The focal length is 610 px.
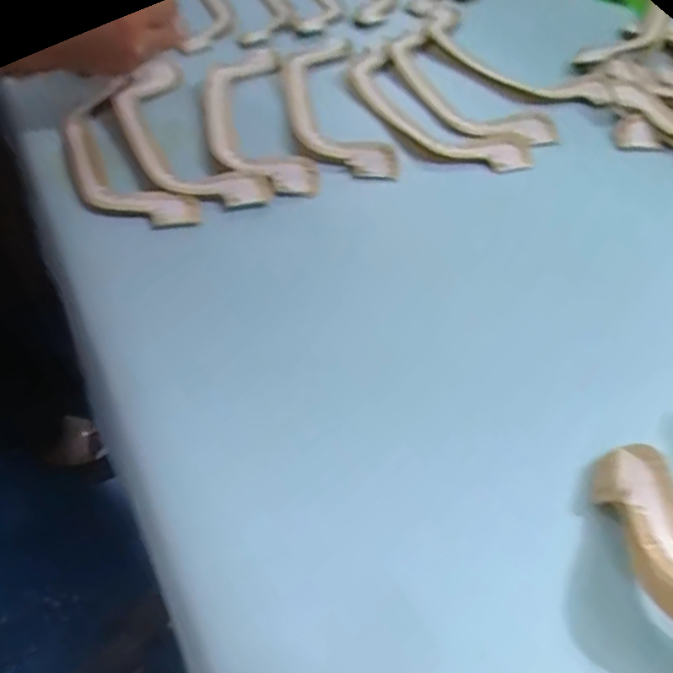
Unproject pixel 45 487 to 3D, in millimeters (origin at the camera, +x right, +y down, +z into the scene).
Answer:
(-546, 283, 1145)

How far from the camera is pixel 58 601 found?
0.992 meters

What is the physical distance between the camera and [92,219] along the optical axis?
500mm

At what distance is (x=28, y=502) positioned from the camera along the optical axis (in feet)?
3.719

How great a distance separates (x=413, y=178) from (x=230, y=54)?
370 millimetres

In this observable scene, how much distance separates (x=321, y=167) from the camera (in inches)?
20.65

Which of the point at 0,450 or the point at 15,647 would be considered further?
the point at 0,450

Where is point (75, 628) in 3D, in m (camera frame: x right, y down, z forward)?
(-0.416, 0.466, 0.972)

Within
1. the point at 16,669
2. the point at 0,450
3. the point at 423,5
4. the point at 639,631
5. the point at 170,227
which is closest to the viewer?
the point at 639,631

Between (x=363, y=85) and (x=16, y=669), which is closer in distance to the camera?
(x=363, y=85)

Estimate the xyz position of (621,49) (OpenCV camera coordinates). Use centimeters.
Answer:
(30.0, -30.2, 64.1)

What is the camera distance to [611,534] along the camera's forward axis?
1.031 ft

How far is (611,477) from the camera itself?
32.5cm

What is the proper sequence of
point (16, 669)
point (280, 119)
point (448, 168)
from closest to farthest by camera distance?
point (448, 168), point (280, 119), point (16, 669)

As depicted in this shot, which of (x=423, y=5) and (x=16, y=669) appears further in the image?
(x=16, y=669)

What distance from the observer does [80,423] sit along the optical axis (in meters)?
1.170

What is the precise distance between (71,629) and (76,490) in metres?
0.261

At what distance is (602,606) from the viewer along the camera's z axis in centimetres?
29.8

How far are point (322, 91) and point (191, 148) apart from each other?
5.98 inches

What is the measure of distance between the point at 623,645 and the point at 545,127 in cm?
45.2

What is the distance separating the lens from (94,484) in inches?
45.12

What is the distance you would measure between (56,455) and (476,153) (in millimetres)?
969

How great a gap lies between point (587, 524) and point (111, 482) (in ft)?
3.299
